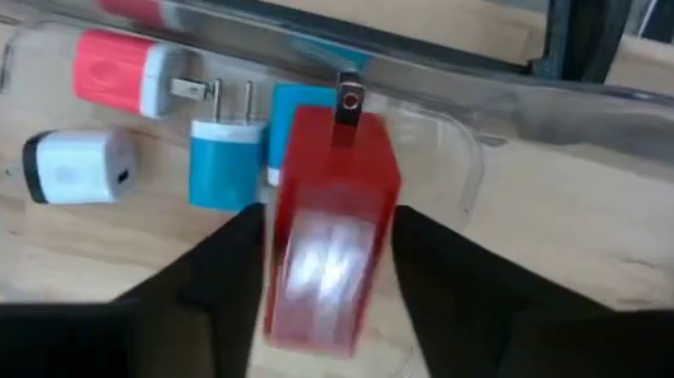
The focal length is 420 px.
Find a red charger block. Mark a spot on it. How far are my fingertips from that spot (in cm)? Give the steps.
Where the fingertips would meet: pixel (330, 222), depth: about 10.9 cm
Red charger block: pixel (339, 186), depth: about 9.3 cm
Ahead = object depth - fingertip depth = 9.3 - 10.9 = -1.6 cm
Right of the fingertips: about 0.1 cm
Down from the fingertips: about -1.1 cm
Distance = sqrt(ahead^2 + right^2 + down^2) = sqrt((-1.6)^2 + 0.1^2 + (-1.1)^2) = 1.9 cm
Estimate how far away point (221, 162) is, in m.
0.160
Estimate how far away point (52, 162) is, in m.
0.165
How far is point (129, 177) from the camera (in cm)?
18.9
